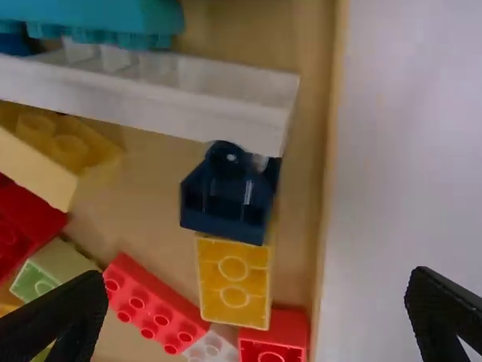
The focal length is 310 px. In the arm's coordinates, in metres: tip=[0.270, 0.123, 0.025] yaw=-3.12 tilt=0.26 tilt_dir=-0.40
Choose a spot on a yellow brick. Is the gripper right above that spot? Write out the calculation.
Yellow brick: pixel (234, 286)
Where the gripper would land: (276, 231)
Offset right in the image ≈ -0.018 m
Offset up in the image ≈ -0.028 m
Image right, in the arm's axes = (cos(yaw), sin(yaw)) = (cos(-3.12), sin(-3.12)) = (-1.000, -0.022)
Image up, in the arm's axes = (-sin(yaw), cos(yaw)) = (0.022, -1.000)
Move = offset right × image right + offset up × image up = -0.018 × (-1.000, -0.022) + (-0.028) × (0.022, -1.000) = (0.017, 0.028) m
New position = tip + move = (0.270, 0.123) + (0.017, 0.028) = (0.287, 0.151) m
Distance to move = √(0.017² + 0.028²) = 0.033 m
Lined up (within 0.02 m)? 0.033 ≥ 0.02, so no
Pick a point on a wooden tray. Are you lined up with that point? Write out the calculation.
Wooden tray: pixel (325, 211)
Where the gripper would land: (276, 231)
Offset right in the image ≈ 0.018 m
Offset up in the image ≈ 0.003 m
Image right, in the arm's axes = (cos(yaw), sin(yaw)) = (cos(-3.12), sin(-3.12)) = (-1.000, -0.022)
Image up, in the arm's axes = (-sin(yaw), cos(yaw)) = (0.022, -1.000)
Move = offset right × image right + offset up × image up = 0.018 × (-1.000, -0.022) + 0.003 × (0.022, -1.000) = (-0.018, -0.003) m
New position = tip + move = (0.270, 0.123) + (-0.018, -0.003) = (0.252, 0.120) m
Distance to move = √((-0.018)² + (-0.003)²) = 0.018 m
Lined up (within 0.02 m)? 0.018 < 0.02, so yes
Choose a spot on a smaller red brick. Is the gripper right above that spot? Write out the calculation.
Smaller red brick: pixel (274, 337)
Where the gripper would land: (276, 231)
Offset right in the image ≈ 0.000 m
Offset up in the image ≈ -0.059 m
Image right, in the arm's axes = (cos(yaw), sin(yaw)) = (cos(-3.12), sin(-3.12)) = (-1.000, -0.022)
Image up, in the arm's axes = (-sin(yaw), cos(yaw)) = (0.022, -1.000)
Move = offset right × image right + offset up × image up = 0.000 × (-1.000, -0.022) + (-0.059) × (0.022, -1.000) = (-0.001, 0.059) m
New position = tip + move = (0.270, 0.123) + (-0.001, 0.059) = (0.269, 0.182) m
Distance to move = √((-0.001)² + 0.059²) = 0.059 m
Lined up (within 0.02 m)? 0.059 ≥ 0.02, so no
